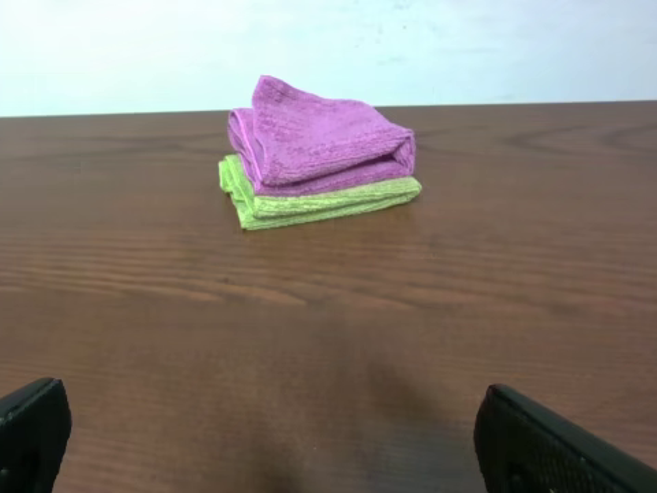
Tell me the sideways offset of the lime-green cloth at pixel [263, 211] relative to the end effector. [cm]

Close to 0.4 cm left.

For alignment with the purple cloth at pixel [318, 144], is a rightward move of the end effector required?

yes

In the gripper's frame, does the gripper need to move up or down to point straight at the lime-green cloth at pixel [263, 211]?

You'd move down.

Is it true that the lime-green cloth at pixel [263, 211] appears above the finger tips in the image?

Yes.

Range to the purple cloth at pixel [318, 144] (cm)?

Roughly 36.6 cm from the viewpoint.

